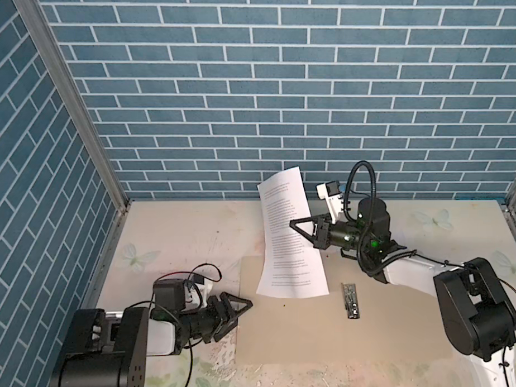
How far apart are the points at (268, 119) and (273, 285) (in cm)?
42.9
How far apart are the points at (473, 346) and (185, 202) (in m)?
0.942
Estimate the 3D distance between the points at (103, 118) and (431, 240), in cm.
94.3
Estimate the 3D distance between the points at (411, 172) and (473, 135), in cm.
18.9
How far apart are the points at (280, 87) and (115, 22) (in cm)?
37.8
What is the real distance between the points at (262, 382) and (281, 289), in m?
0.227
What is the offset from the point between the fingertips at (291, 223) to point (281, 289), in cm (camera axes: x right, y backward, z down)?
-2.7, -6.9, 16.2
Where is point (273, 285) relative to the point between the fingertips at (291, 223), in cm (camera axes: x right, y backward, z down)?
-4.9, -9.7, 15.5
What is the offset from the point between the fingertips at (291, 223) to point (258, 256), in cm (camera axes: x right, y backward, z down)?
-9.5, -16.4, 8.5
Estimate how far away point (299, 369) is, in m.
0.912
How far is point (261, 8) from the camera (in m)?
0.856
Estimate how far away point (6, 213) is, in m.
0.793
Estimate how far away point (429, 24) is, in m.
0.885
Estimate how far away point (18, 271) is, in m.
0.821
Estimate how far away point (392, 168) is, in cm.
119.4
